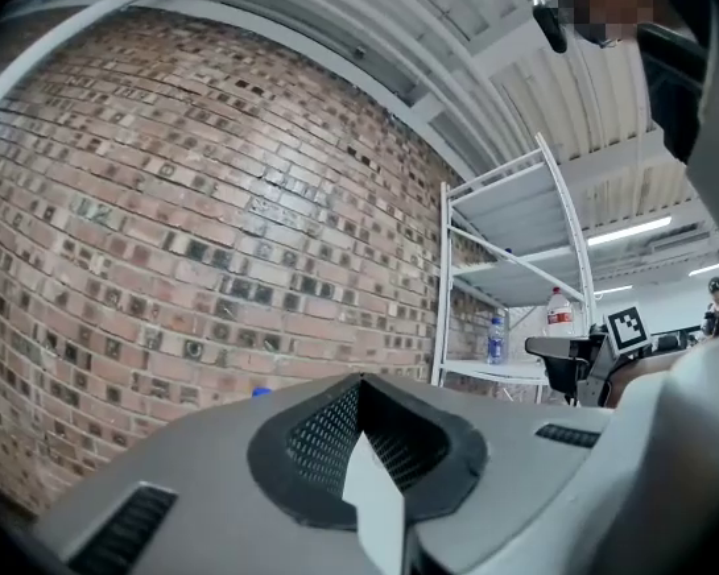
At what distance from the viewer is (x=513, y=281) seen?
880 mm

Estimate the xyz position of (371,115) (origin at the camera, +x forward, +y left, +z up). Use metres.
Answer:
(0.855, -0.061, 0.930)

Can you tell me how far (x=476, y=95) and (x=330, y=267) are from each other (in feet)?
4.922

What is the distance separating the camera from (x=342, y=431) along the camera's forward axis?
0.292 ft

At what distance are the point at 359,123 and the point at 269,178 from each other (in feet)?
1.953

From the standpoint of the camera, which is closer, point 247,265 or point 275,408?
point 275,408

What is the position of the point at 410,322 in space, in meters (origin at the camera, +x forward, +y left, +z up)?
(0.833, -0.217, -0.151)

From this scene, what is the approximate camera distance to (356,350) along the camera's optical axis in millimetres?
676

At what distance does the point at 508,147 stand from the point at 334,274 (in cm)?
175.0

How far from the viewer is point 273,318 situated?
0.539 meters

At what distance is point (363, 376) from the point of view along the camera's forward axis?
106 millimetres

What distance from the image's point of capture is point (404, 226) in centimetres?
87.5

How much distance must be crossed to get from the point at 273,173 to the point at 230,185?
0.483 ft

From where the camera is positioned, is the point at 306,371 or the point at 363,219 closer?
the point at 306,371

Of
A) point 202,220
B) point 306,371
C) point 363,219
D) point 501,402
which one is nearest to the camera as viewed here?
point 501,402

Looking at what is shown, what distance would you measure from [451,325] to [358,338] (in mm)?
595

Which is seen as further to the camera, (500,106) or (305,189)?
(500,106)

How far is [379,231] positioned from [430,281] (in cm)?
36.4

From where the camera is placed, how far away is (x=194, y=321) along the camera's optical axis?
42.4 centimetres

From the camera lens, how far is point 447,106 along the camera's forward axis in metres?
0.957

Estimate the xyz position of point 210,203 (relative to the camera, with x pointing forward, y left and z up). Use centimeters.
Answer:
(45.8, 42.3, 22.7)

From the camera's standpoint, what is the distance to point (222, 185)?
475mm

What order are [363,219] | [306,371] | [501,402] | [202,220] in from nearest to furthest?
[501,402] → [202,220] → [306,371] → [363,219]
